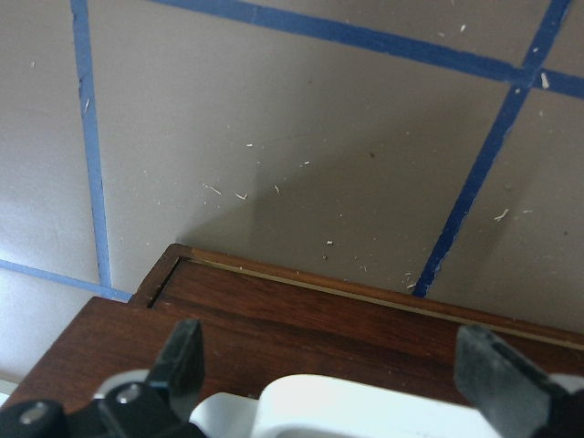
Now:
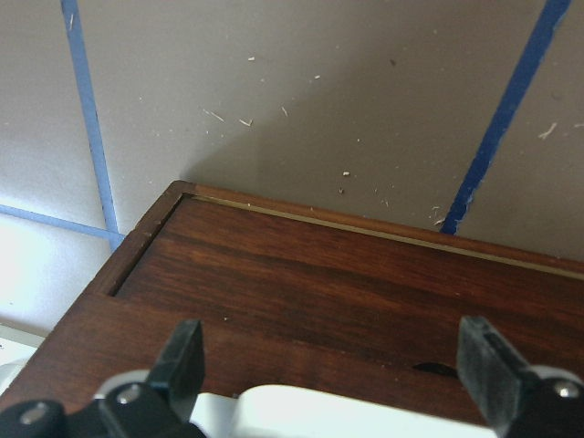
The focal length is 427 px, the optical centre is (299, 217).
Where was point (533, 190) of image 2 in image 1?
[491, 262]
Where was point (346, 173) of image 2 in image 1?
[329, 242]
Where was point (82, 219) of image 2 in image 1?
[76, 274]
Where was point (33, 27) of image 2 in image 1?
[49, 107]
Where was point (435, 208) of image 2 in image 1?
[408, 274]
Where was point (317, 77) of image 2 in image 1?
[306, 163]
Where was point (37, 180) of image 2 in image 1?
[36, 237]
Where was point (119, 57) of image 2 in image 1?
[129, 137]
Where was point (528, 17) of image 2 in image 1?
[483, 127]
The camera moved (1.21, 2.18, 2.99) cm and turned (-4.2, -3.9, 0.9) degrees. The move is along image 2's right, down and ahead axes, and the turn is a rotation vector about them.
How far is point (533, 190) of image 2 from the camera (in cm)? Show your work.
In image 1: (491, 262)
Lens distortion: small
With the camera's turn undone = (491, 262) rotated by (4.2, 3.9, -0.9) degrees = (527, 228)
Shift in y = 228 - 190 = 38 px
Pixels from centre = 228 - 217 = 11 px
Depth = (focal length · move down - pixels from centre · move ahead) / shift = (427 · 2.18 - 11 · 2.99) / 38 = (930.86 - 32.89) / 38 = 897.97 / 38 = 23.6 cm
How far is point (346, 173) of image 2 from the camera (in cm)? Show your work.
In image 1: (329, 242)
Lens distortion: small
With the camera's turn undone = (329, 242) rotated by (4.2, 3.9, -0.9) degrees = (358, 210)
Shift in y = 210 - 173 = 37 px
Pixels from centre = 210 - 217 = -7 px
Depth = (focal length · move down - pixels from centre · move ahead) / shift = (427 · 2.18 - (-7) · 2.99) / 37 = (930.86 - (-20.93)) / 37 = 951.79 / 37 = 25.7 cm
